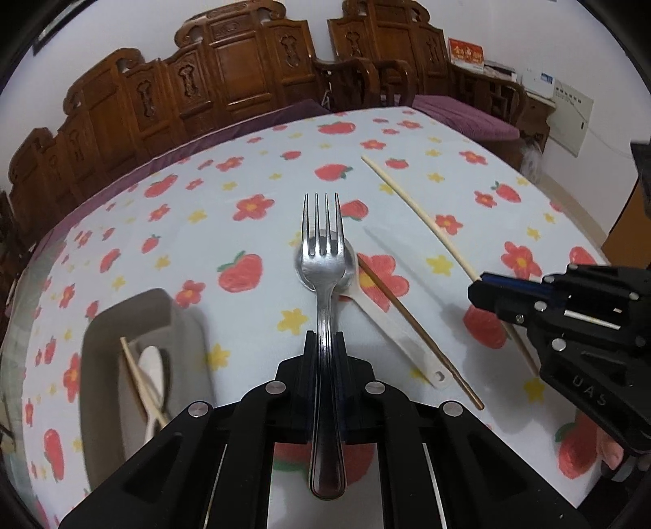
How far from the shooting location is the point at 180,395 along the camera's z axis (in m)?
0.12

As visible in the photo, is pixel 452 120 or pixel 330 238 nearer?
pixel 330 238

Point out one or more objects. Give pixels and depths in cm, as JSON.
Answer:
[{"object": "brown chopstick", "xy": [420, 332], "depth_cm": 18.7}, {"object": "grey utensil holder", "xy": [134, 325], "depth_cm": 18.7}, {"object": "steel fork", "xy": [323, 252], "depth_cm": 15.9}, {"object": "white spoon", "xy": [390, 330], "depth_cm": 19.3}]

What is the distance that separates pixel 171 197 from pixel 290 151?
0.749 ft

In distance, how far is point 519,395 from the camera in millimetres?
140

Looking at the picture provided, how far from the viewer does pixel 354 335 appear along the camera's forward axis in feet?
0.64

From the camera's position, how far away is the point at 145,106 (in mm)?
728

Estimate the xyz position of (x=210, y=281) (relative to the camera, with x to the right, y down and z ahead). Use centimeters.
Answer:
(-11.9, 0.5, 24.2)

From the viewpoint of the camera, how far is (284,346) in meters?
0.19

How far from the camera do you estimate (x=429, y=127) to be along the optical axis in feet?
1.45

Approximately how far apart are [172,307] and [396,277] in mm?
190

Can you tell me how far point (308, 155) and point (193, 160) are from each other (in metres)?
0.28

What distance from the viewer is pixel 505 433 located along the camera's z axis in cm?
12.5

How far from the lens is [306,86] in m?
0.92

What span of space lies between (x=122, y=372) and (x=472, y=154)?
607 mm

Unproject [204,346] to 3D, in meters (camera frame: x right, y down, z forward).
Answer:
(-0.105, 0.061, 0.194)

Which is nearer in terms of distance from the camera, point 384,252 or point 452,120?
point 384,252

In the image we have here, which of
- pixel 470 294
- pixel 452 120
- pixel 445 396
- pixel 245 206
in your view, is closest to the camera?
pixel 470 294
